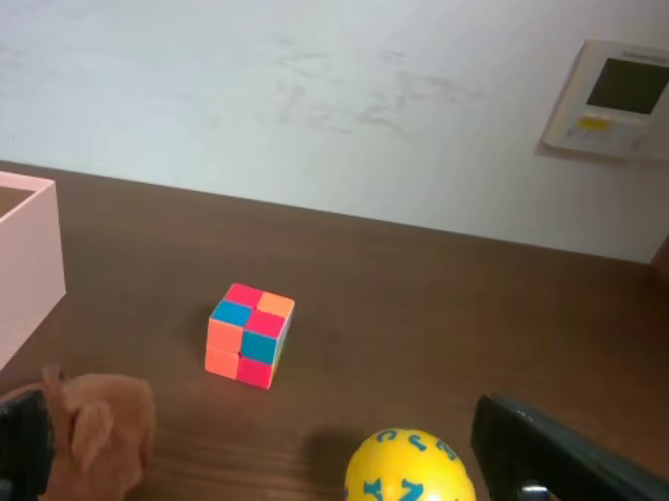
- What's the planar correction from the current tool axis to the ball? No need to be exact.
- right by 66 millimeters / down by 113 millimeters
- Which way, and how far, should the hand shift sideways to be centered on the brown toy? No need to be exact.
- left by 83 millimeters
- Horizontally speaking, is the cube at 251,315 right of the tool tip? True or false?
- false
- What is the remaining forward travel for the fingers to reach the ball? No need to be exact.
- about 81 millimeters
- How much farther forward along the gripper's pointing direction is the brown toy than the fingertips? No need to be exact.
- about 96 millimeters
- How far ahead along the tool axis is the cube at 251,315 from the TCP? No need to be exact.
- about 198 millimeters
